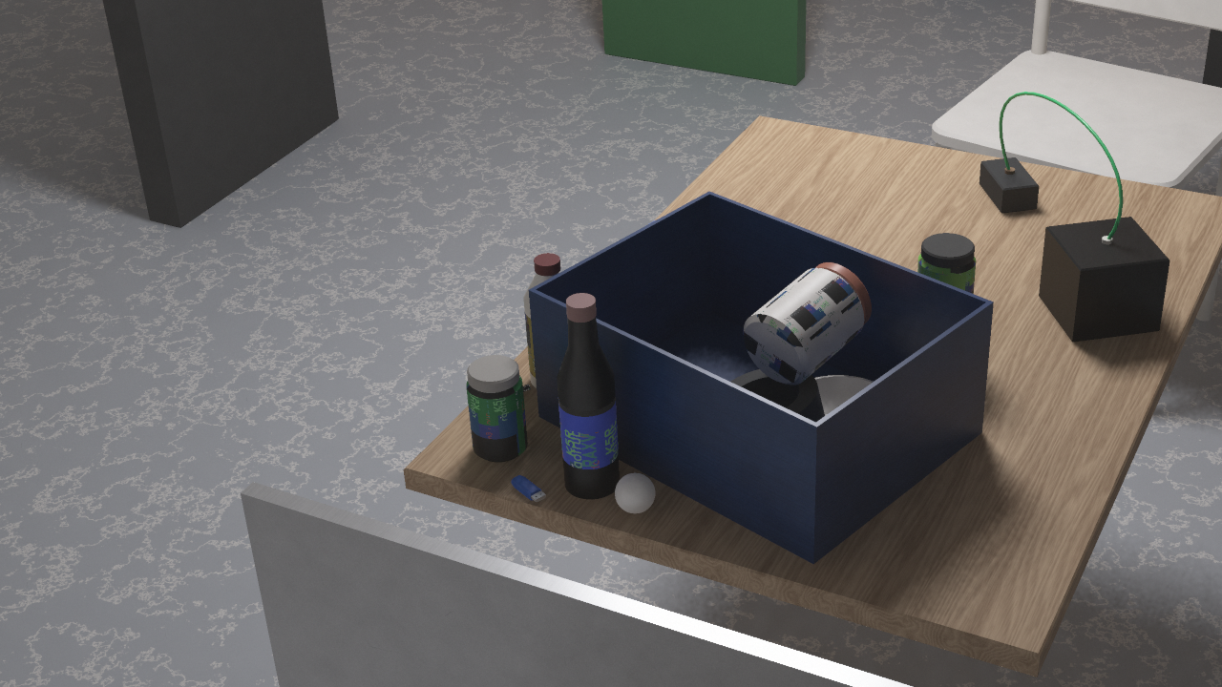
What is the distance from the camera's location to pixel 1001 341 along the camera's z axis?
207.2 centimetres

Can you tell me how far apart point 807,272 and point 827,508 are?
0.935 ft

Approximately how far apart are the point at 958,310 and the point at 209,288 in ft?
6.791

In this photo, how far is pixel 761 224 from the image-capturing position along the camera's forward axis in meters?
2.019

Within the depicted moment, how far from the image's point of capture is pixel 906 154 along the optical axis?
8.205 feet

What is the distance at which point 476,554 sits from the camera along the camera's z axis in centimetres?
156.8

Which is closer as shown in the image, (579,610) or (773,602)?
(579,610)

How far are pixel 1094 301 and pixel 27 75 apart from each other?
3.326 metres

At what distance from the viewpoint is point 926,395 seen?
5.870 feet

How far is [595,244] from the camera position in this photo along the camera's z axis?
3.625 metres

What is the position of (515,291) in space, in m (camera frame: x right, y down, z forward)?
(-0.194, -0.105, 3.478)

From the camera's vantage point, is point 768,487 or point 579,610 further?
point 768,487

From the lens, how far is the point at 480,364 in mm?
1880

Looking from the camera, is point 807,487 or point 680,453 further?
point 680,453

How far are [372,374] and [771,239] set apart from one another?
1393 millimetres

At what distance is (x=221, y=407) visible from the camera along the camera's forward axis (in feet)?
10.405

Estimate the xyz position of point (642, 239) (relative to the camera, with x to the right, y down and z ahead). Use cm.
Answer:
(3.7, -12.1, 199.7)
